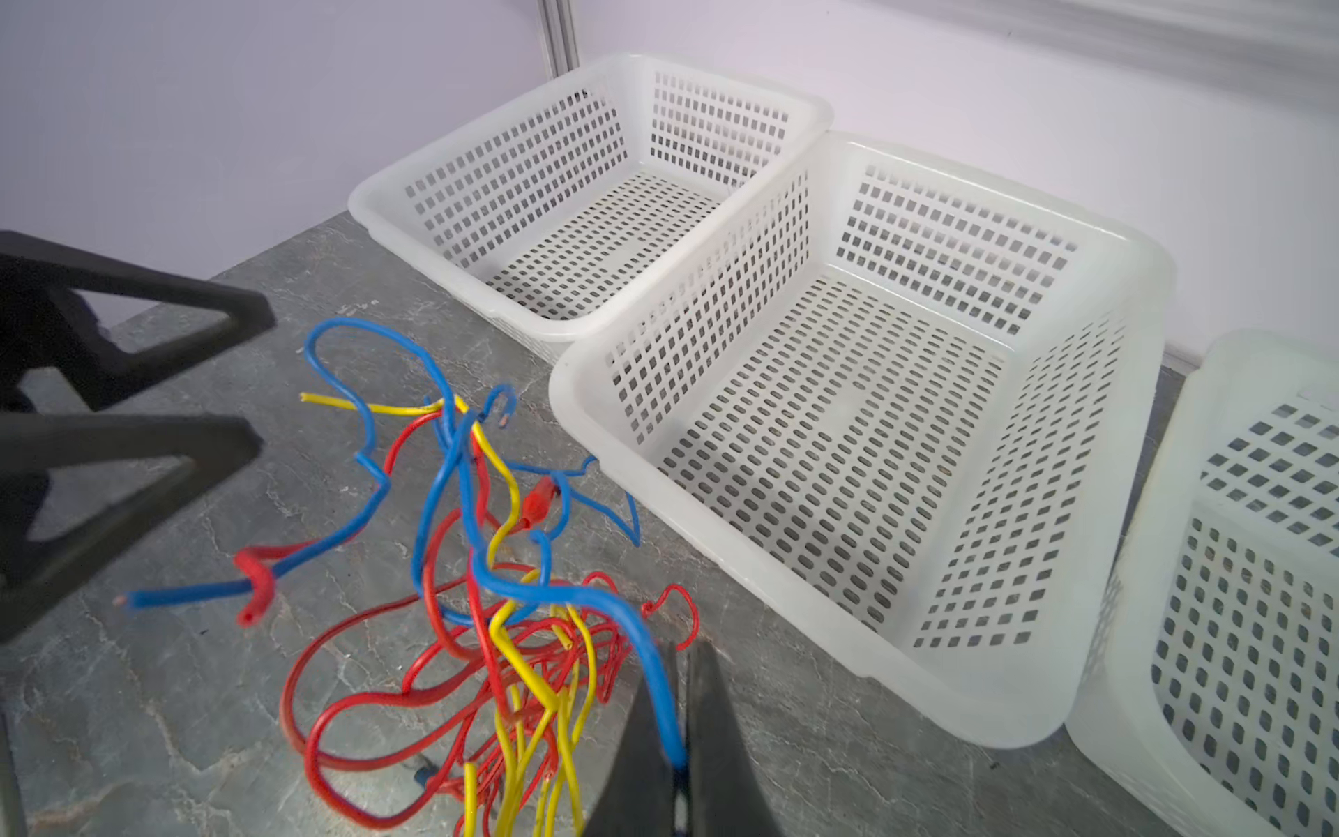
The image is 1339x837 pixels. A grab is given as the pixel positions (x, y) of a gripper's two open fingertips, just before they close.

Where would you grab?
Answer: [[250, 651], [308, 538]]

